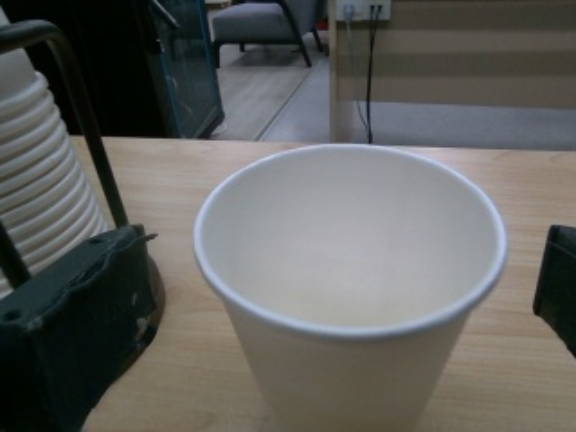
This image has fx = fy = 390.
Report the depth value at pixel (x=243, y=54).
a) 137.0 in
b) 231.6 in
a)
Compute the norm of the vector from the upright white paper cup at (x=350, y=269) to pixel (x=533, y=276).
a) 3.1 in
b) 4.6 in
b)
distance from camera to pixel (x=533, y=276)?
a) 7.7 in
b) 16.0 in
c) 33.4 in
a)
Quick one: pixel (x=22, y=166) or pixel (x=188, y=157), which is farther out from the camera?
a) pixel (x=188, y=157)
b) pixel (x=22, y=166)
a)
